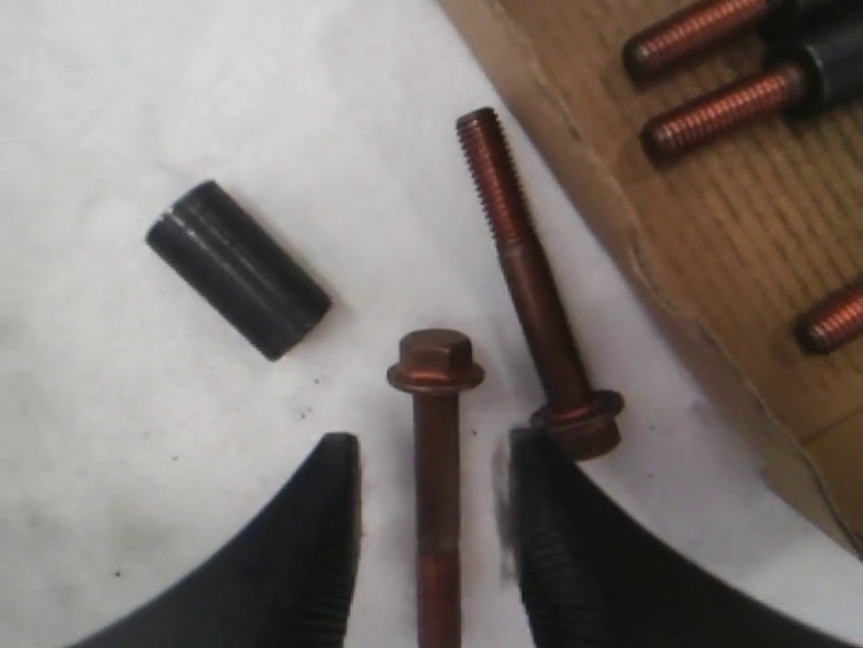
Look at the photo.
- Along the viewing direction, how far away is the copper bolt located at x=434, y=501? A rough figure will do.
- 14 cm.
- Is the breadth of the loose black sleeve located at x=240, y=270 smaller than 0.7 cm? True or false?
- False.
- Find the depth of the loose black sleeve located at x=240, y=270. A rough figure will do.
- 13 cm.
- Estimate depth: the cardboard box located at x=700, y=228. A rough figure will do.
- 14 cm.
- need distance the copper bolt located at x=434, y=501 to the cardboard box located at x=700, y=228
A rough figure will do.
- 8 cm.
